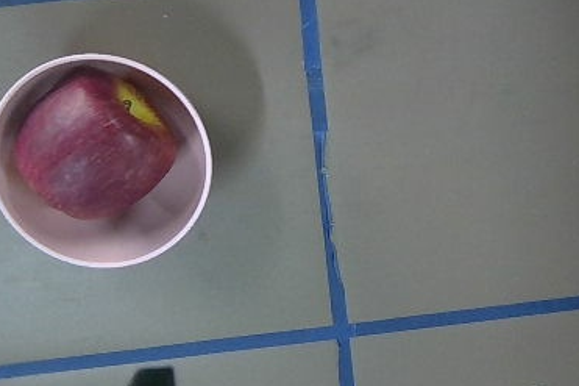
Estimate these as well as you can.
Q1. Hey, how wide's the apple?
A1. My estimate is 7.2 centimeters.

Q2. What's the camera's distance to the bowl at pixel (x=159, y=219)?
A2. The camera is 41.5 centimeters from the bowl at pixel (x=159, y=219).

Q3. Range to the apple?
A3. Roughly 36.6 centimeters from the viewpoint.

